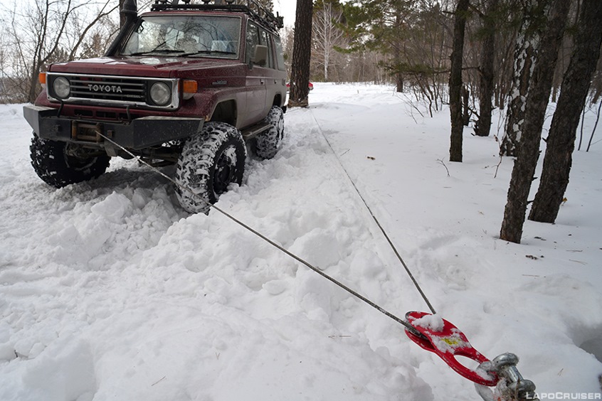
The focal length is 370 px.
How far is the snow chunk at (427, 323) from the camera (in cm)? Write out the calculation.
Edges: (410, 321), (443, 327)
Real size ≈ 15.0 cm
Size in pixels = √((443 - 410)² + (327 - 321)²) = 34 px
Depth = focal length · real size / size in pixels = 370 · 15.0 / 34 = 163.2 cm
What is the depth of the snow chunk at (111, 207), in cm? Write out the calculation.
Edges: (99, 216), (123, 194)
Real size ≈ 27.5 cm
Size in pixels = √((123 - 99)² + (216 - 194)²) = 33 px
Depth = focal length · real size / size in pixels = 370 · 27.5 / 33 = 308.3 cm
